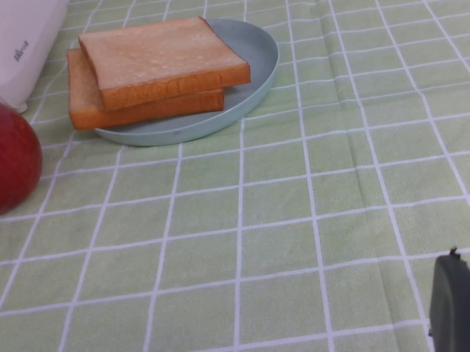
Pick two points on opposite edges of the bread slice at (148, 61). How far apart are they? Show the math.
Real size ≈ 11.0 cm
Endpoints: (93, 73), (228, 45)
Apparent size = √((228 − 93)² + (73 − 45)²) = 138 px
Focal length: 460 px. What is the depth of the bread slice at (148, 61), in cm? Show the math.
Depth = focal length × real size / apparent size = 460 × 11.0 / 138 = 36.7 cm
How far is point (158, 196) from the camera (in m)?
0.33
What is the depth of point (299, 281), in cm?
25.8
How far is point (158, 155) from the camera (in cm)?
36.0
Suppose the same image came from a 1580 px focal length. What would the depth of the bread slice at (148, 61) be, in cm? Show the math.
Depth = focal length × real size / apparent size = 1580 × 11.0 / 138 = 125.9 cm
